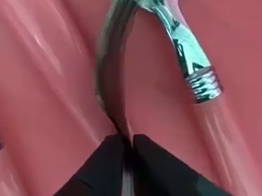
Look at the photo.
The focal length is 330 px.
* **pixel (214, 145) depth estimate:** 12 cm
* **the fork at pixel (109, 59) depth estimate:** 11 cm
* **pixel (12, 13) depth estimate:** 10 cm
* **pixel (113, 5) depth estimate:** 10 cm
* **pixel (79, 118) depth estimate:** 11 cm
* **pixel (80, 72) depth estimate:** 11 cm
